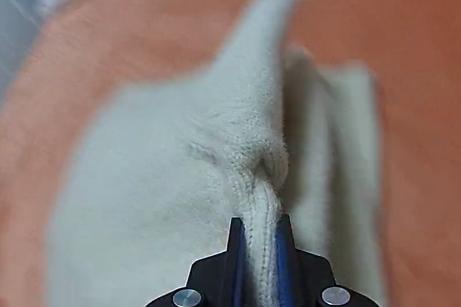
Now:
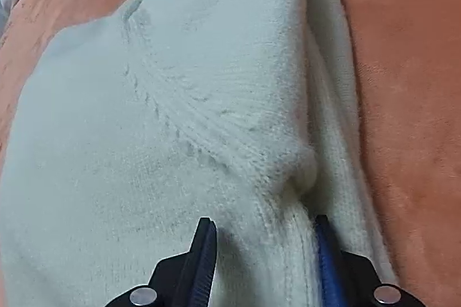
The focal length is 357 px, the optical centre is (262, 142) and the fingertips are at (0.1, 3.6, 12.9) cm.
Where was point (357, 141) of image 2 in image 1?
[374, 219]
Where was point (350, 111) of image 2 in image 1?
[371, 196]
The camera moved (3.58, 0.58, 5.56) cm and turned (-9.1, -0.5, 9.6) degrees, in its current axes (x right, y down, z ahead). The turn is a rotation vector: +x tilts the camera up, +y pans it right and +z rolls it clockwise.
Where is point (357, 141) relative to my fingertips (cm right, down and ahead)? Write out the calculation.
Same point in image 1: (374, 219)
Lens distortion: too large to triangulate
Estimated depth: about 15.5 cm
Right of the camera = (x - centre x) * depth / focal length = (357 - 262) * 15.5 / 357 = 4.1 cm
Down from the camera = (y - centre y) * depth / focal length = (141 - 142) * 15.5 / 357 = 0.0 cm
Offset = (right, down, depth) - fingertips = (4.1, 0.0, 15.5) - (0.1, 3.6, 12.9) = (4.0, -3.6, 2.6) cm
Is that point where the fingertips would close? no
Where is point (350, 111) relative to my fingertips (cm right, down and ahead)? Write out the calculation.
Same point in image 1: (371, 196)
Lens distortion: too large to triangulate
Estimated depth: about 15.9 cm
Right of the camera = (x - centre x) * depth / focal length = (350 - 262) * 15.9 / 357 = 3.9 cm
Down from the camera = (y - centre y) * depth / focal length = (111 - 142) * 15.9 / 357 = -1.4 cm
Offset = (right, down, depth) - fingertips = (3.9, -1.4, 15.9) - (0.1, 3.6, 12.9) = (3.8, -5.0, 3.0) cm
Is that point where the fingertips would close? no
